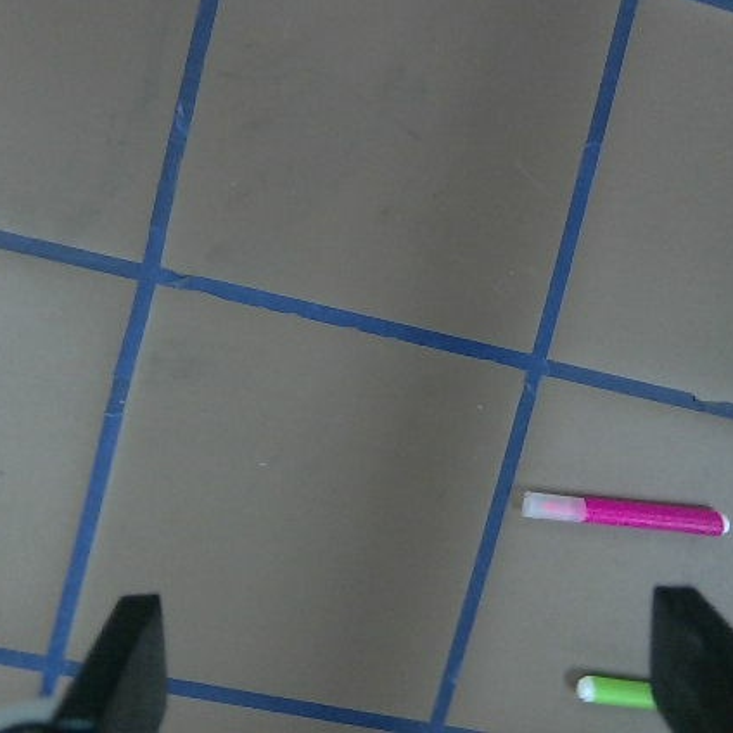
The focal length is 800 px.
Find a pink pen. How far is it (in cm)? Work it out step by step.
Position in the image: (540, 507)
Edge pixels: (522, 503), (729, 523)
Size in pixels = √((729 − 522)² + (523 − 503)²) = 208 px
Physical size ≈ 13.5 cm
Distance from the camera = focal length × physical size / size in pixels = 800 × 13.5 / 208 = 51.9 cm
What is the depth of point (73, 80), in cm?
44.6
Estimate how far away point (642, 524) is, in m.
0.500
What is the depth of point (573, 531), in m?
0.505
